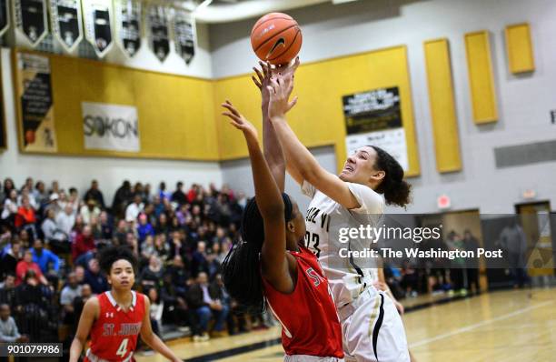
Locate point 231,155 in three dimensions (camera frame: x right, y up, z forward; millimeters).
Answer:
(-1440, 769, 24406)

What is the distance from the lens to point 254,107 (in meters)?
22.9

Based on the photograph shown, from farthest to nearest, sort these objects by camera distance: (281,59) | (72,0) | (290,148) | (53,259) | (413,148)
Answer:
(413,148) → (72,0) → (53,259) → (281,59) → (290,148)

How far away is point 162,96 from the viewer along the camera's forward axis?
899 inches

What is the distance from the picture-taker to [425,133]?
2248 cm

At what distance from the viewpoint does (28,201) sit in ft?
51.5

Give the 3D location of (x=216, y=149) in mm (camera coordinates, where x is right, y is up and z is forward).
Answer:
(-1889, 966, 24438)

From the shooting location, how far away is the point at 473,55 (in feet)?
72.1

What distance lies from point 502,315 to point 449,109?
960cm

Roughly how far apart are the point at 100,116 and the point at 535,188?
463 inches

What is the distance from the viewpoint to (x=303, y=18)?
938 inches

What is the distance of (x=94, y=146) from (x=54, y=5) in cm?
382

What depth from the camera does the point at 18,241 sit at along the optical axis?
45.3 ft

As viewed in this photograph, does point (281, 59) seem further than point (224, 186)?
No

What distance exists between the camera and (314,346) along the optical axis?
3.29 meters

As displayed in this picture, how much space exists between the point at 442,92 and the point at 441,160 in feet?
6.29

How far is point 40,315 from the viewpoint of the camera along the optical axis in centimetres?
1160

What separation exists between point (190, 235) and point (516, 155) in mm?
9449

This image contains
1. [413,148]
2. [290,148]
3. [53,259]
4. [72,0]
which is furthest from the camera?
[413,148]

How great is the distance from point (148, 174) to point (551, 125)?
11.0 meters

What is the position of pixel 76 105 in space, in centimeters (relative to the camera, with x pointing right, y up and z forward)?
(-514, 194, 2025)

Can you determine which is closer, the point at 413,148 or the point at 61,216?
the point at 61,216

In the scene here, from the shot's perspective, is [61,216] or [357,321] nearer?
[357,321]
